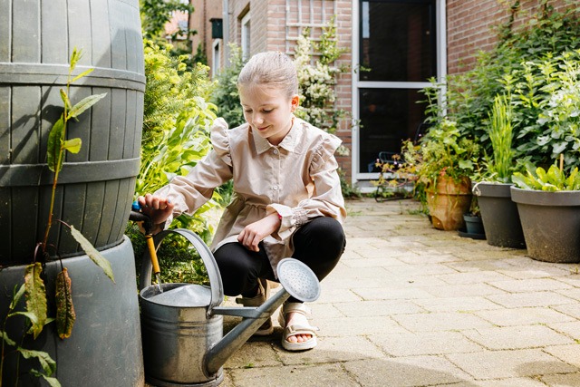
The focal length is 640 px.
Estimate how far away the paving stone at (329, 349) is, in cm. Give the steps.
Opposite edges: (278, 358), (374, 357)
Physical size ≈ 32.4 cm
Size in pixels = √((374 - 278)² + (358 - 357)²) = 96 px
Depth = focal length · physical size / size in pixels = 640 · 32.4 / 96 = 216.0 cm
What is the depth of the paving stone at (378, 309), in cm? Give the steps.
Opposite edges: (337, 309), (419, 307)
Physical size ≈ 35.2 cm
Size in pixels = √((419 - 337)² + (309 - 307)²) = 82 px
Depth = focal length · physical size / size in pixels = 640 · 35.2 / 82 = 274.7 cm
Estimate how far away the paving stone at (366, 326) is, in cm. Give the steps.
Opposite edges: (314, 327), (399, 325)
Physical size ≈ 32.7 cm
Size in pixels = √((399 - 314)² + (327 - 325)²) = 85 px
Depth = focal length · physical size / size in pixels = 640 · 32.7 / 85 = 246.2 cm
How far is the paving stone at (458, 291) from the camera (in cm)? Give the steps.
Opposite edges: (427, 291), (497, 289)
Physical size ≈ 33.5 cm
Size in pixels = √((497 - 427)² + (291 - 289)²) = 70 px
Depth = focal length · physical size / size in pixels = 640 · 33.5 / 70 = 306.3 cm
